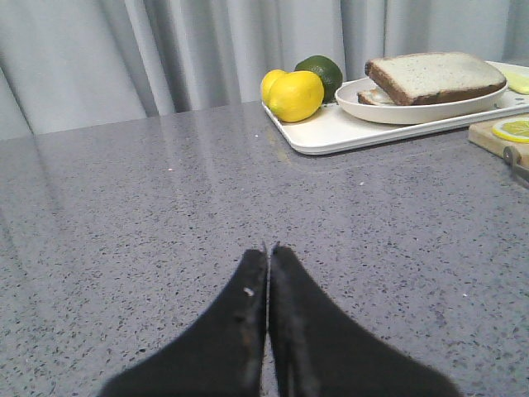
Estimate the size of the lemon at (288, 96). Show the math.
True size ≈ 7.2 cm
Edge pixels: (268, 96), (322, 96)
Size in pixels = 322 − 268 = 54 px
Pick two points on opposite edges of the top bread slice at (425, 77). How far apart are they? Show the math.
True size ≈ 14.4 cm
Edge pixels: (374, 82), (501, 72)
Size in pixels = √((501 − 374)² + (82 − 72)²) = 127 px
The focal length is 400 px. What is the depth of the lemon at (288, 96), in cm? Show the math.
Distance = focal length × true size / size in pixels = 400 × 7.2 / 54 = 53.3 cm
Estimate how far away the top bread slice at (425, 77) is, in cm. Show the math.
Distance = focal length × true size / size in pixels = 400 × 14.4 / 127 = 45.4 cm
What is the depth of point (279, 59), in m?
0.730
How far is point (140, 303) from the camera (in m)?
0.242
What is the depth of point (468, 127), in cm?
43.6
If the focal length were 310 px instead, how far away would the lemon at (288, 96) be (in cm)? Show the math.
Distance = focal length × true size / size in pixels = 310 × 7.2 / 54 = 41.3 cm
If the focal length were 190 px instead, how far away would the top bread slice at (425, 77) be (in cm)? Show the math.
Distance = focal length × true size / size in pixels = 190 × 14.4 / 127 = 21.5 cm
